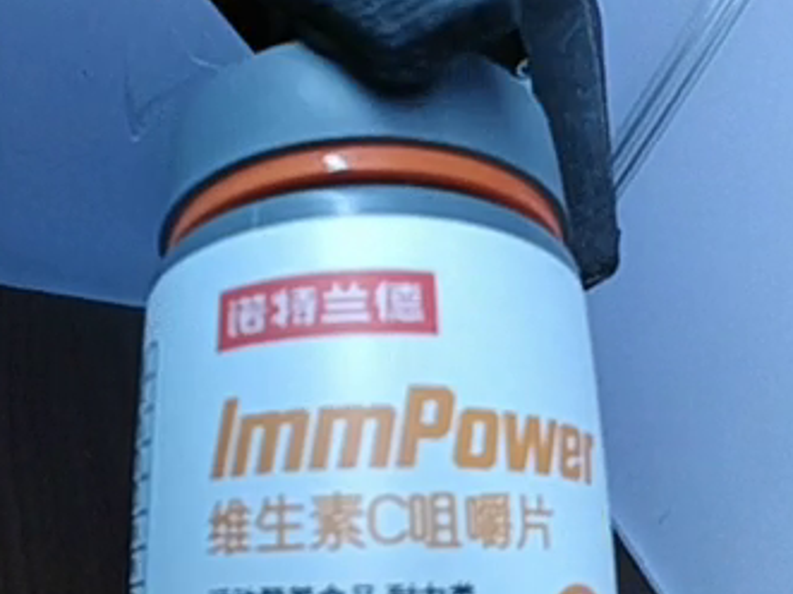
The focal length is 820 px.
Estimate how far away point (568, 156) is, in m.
0.128
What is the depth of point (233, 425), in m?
0.069
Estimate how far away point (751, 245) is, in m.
0.742
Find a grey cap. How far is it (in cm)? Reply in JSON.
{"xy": [286, 99], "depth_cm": 8.1}
